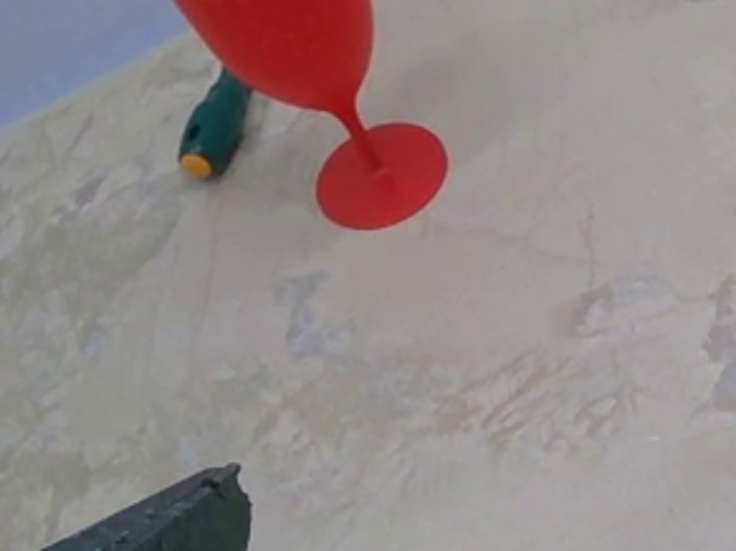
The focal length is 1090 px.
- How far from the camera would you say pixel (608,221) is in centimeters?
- about 54.0 centimetres
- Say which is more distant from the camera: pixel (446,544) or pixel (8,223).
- pixel (8,223)
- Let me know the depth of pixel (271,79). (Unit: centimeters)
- about 51.9 centimetres
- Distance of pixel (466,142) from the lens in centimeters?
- about 60.7 centimetres
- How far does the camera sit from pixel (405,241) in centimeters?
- about 58.0 centimetres
